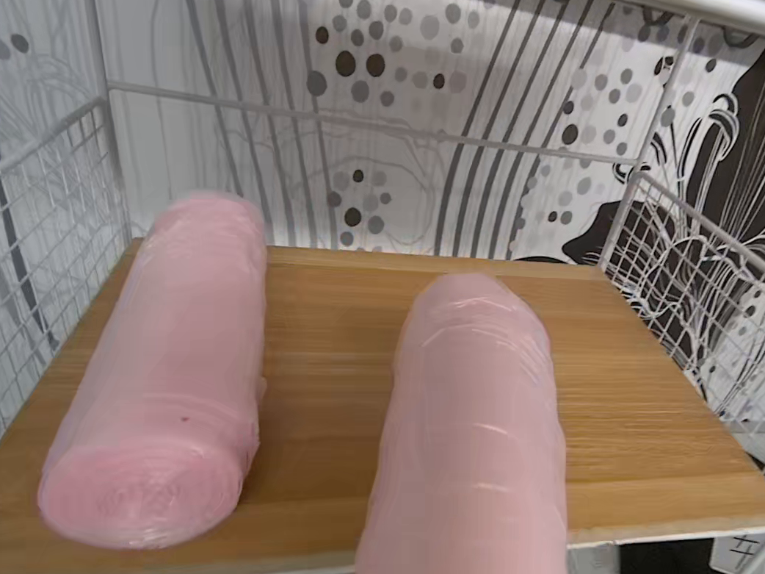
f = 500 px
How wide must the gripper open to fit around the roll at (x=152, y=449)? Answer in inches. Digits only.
2.1

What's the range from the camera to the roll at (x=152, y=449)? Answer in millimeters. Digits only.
130

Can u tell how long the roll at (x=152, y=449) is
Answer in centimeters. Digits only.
13.5

